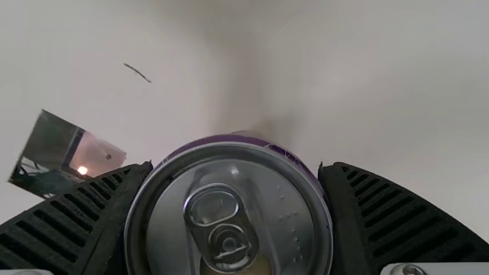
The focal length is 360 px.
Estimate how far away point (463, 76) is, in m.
0.257
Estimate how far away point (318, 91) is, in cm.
25.6
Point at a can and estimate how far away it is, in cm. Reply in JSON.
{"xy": [229, 237], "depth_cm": 9.3}
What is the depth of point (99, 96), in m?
0.256
